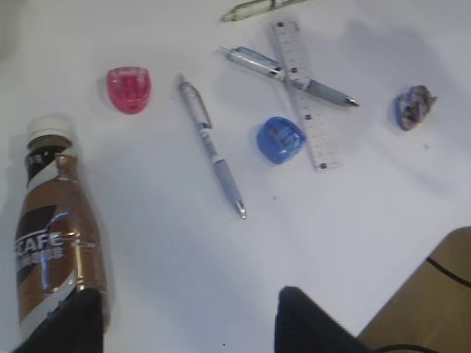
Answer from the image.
- How far is the pink sharpener at (128,83) from the end effector fingertips? (Unit: inches)
- Approx. 12.0 inches
- From the fingertips, how far forward (along the gripper axis) is the white cap at (49,125)? (Unit: inches)
- Approx. 9.2 inches
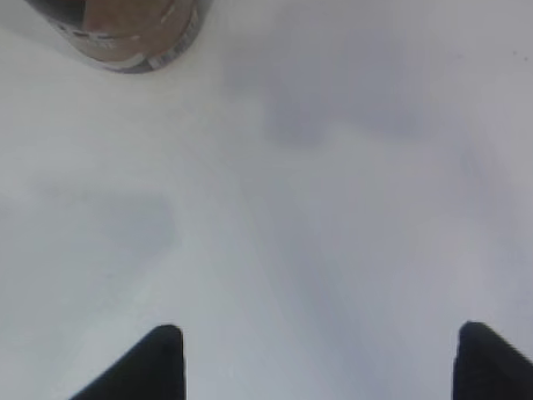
- How far is the bottle at (125,9) from the end effector fingertips? (Unit: inches)
- Approx. 5.2 inches
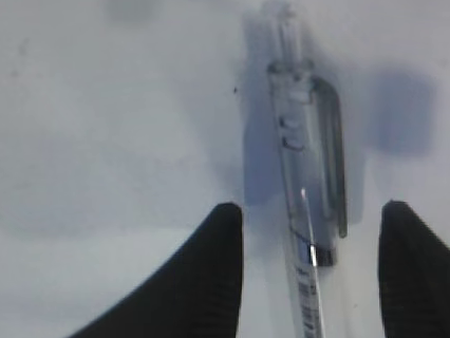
- How far is the pen at (305,101) from the end effector fingertips? (Unit: inches)
- Approx. 1.3 inches
